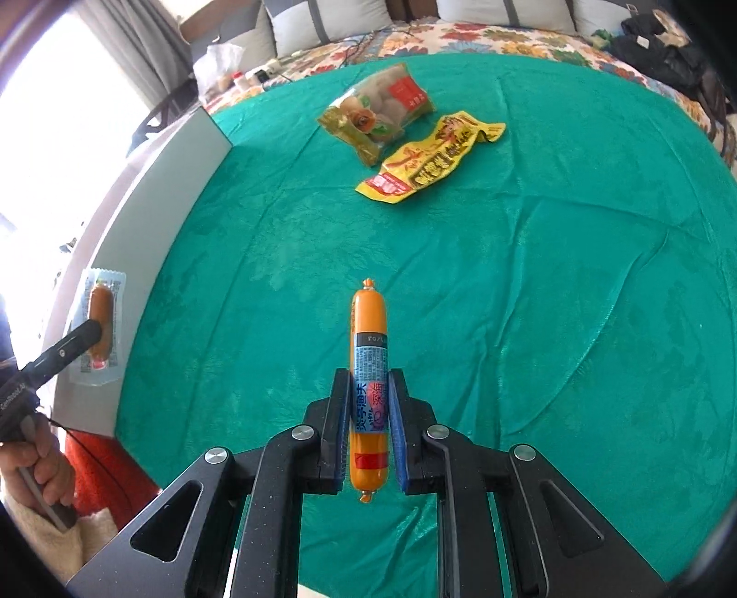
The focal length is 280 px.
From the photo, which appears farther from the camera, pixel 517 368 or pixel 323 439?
pixel 517 368

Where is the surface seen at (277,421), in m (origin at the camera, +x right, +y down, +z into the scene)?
(-0.060, 0.081, 0.179)

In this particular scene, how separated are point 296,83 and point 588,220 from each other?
0.58 meters

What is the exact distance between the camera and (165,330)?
260 mm

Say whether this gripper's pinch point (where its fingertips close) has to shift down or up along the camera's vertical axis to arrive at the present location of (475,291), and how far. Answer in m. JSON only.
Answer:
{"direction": "up", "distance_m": 0.045}

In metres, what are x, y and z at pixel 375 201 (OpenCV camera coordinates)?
(0.010, -0.088, 0.231)

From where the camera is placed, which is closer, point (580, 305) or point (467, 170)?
point (580, 305)

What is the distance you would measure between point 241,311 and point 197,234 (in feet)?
0.54

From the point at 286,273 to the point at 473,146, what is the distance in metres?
0.21

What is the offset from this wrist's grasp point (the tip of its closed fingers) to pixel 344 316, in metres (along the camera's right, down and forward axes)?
(-0.015, -0.028, 0.067)

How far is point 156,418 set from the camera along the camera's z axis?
216 mm

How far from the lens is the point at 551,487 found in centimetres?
4.7

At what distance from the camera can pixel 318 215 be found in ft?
0.81

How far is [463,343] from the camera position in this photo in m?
0.16

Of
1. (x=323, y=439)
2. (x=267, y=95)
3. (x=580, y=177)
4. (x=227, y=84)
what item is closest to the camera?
(x=323, y=439)

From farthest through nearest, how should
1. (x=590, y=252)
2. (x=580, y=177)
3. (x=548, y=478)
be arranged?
(x=580, y=177)
(x=590, y=252)
(x=548, y=478)

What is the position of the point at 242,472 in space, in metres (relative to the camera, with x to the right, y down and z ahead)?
(-0.034, 0.046, 0.063)

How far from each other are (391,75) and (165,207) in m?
0.33

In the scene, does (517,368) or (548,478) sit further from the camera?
(517,368)

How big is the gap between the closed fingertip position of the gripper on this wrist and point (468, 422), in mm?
67

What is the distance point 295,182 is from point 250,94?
2.806ft

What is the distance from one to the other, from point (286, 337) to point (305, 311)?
0.02 metres

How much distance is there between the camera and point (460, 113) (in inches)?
9.76

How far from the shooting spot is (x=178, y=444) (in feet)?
0.65

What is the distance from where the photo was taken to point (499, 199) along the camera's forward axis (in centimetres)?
19.3

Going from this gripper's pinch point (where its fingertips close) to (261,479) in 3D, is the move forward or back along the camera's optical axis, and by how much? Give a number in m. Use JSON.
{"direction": "back", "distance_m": 0.073}

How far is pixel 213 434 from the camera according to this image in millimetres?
190
